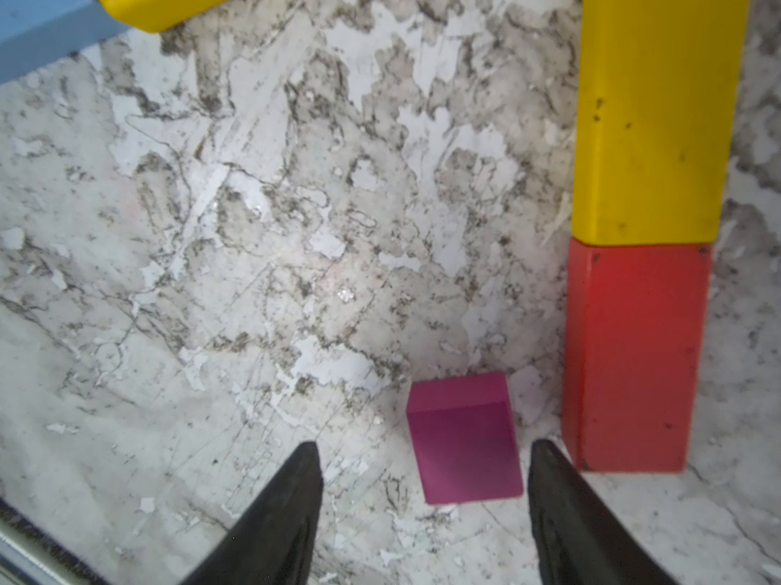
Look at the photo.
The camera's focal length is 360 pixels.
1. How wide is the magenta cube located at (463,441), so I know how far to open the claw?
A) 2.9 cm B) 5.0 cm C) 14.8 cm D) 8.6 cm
A
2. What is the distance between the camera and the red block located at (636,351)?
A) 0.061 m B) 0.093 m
B
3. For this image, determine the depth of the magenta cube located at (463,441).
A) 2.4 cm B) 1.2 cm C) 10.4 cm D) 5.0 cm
C
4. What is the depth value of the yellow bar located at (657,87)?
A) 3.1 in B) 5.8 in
A
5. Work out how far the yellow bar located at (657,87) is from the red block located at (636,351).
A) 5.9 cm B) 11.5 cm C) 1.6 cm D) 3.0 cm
A
